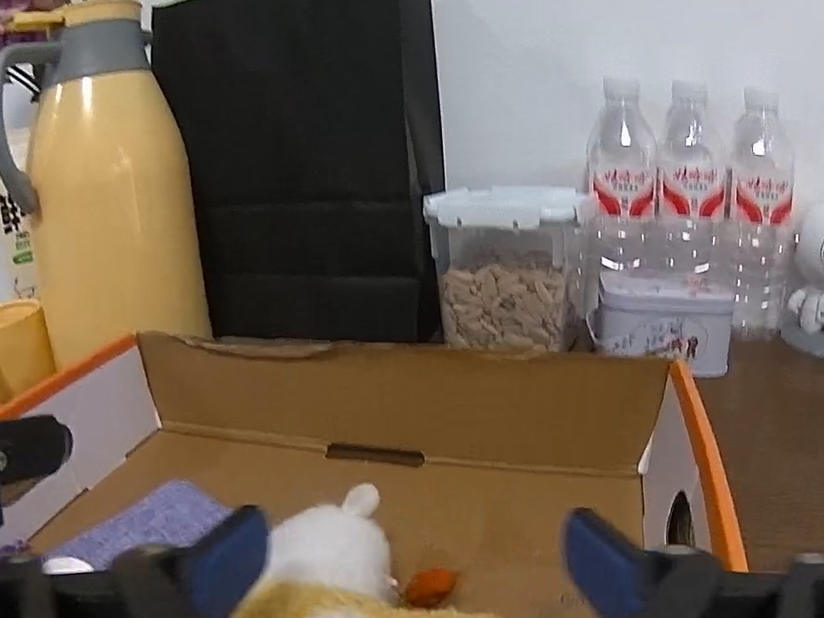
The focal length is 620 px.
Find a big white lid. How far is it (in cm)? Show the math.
Pixel: (502, 206)
Opposite edges: (424, 207), (583, 207)
Apparent size = 583 − 424 = 159 px
Real size ≈ 11.7 cm
Distance from the camera = focal length × real size ÷ apparent size = 620 × 11.7 ÷ 159 = 45.6 cm
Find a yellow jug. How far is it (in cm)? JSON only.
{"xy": [104, 195], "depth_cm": 38.8}
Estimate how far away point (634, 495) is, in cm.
30.1
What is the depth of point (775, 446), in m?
0.338
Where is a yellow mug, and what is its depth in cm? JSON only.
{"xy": [1, 353], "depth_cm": 40.5}
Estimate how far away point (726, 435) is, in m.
0.357
